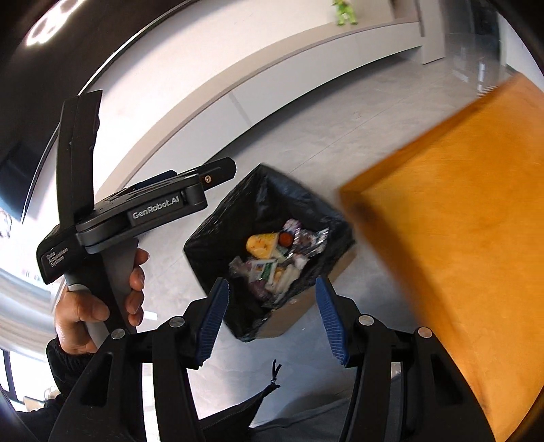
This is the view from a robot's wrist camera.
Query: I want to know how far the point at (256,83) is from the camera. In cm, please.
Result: 62.6 cm.
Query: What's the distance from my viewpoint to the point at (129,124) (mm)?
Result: 705 mm.
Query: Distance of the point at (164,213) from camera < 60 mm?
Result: No.
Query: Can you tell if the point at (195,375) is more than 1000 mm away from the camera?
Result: No.
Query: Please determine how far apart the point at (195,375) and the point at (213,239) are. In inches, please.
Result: 20.3 in.
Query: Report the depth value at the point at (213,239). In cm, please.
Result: 59.5 cm.
